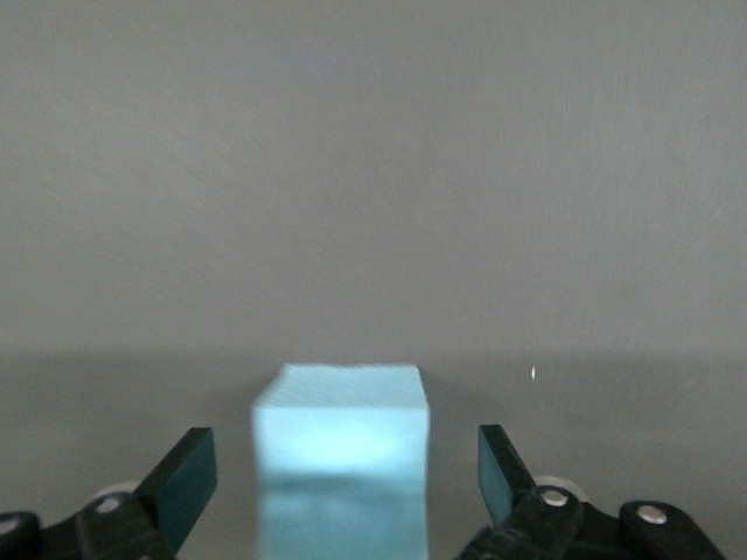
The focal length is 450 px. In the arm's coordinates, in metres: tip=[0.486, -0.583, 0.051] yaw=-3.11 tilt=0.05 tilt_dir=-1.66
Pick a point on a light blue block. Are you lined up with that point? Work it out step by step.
Light blue block: at (341, 432)
Spot straight below the gripper: (348, 455)
Error right in the picture ~ -0.002 m
Error up in the picture ~ 0.012 m
Picture right, in the arm's axes = (cos(yaw), sin(yaw)) = (cos(-3.11), sin(-3.11)) = (-1.000, -0.032)
Picture up, in the arm's axes = (-sin(yaw), cos(yaw)) = (0.032, -1.000)
Move = error right * picture right + error up * picture up = -0.002 * (-1.000, -0.032) + 0.012 * (0.032, -1.000) = (0.002, -0.012) m
Target = tip + move = (0.486, -0.583) + (0.002, -0.012) = (0.488, -0.595) m
Distance to move = sqrt(0.002**2 + (-0.012)**2) = 0.012 m
Lined up (within 0.02 m)? 0.012 < 0.02, so yes
